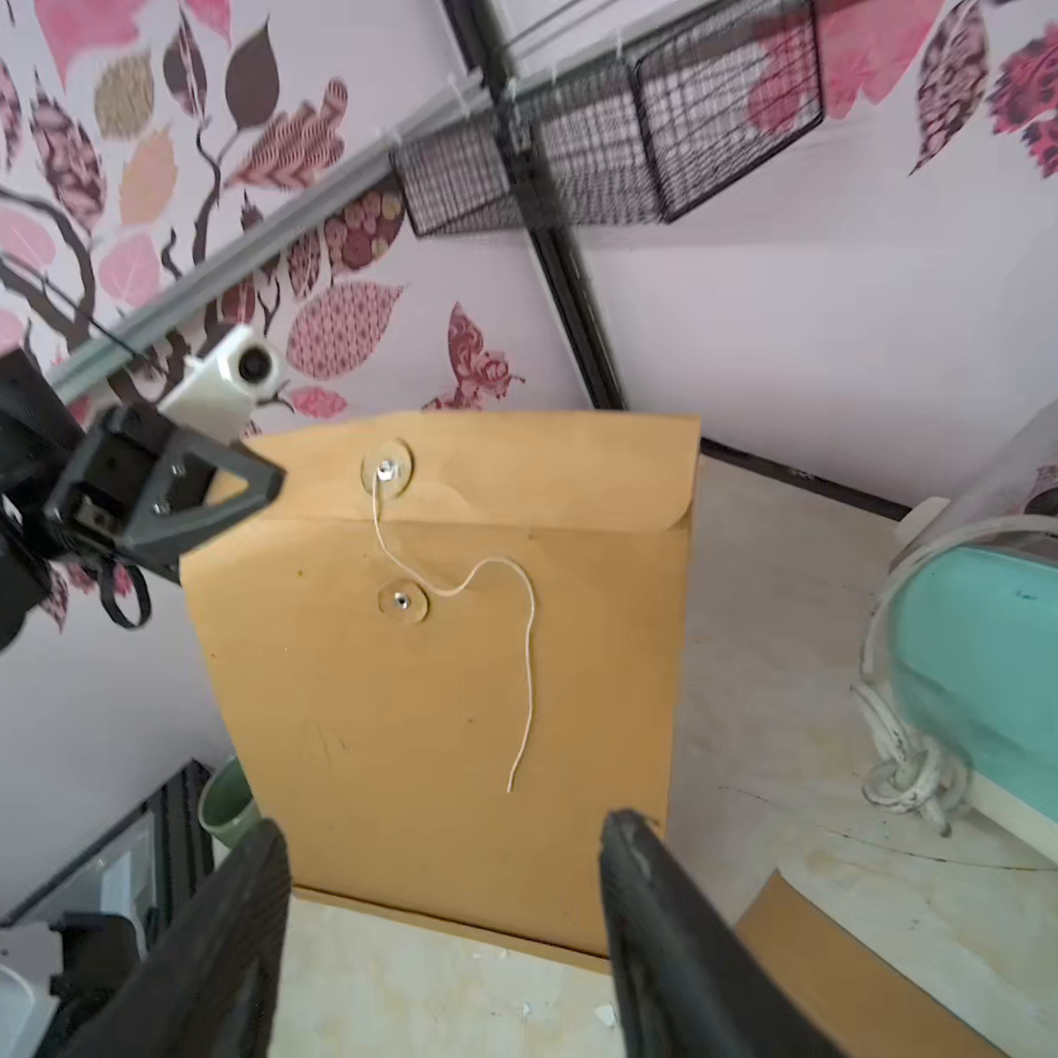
Measured across, the brown paper file bag comes to 22.2 cm.
The camera sees the brown paper file bag at a depth of 28.1 cm.
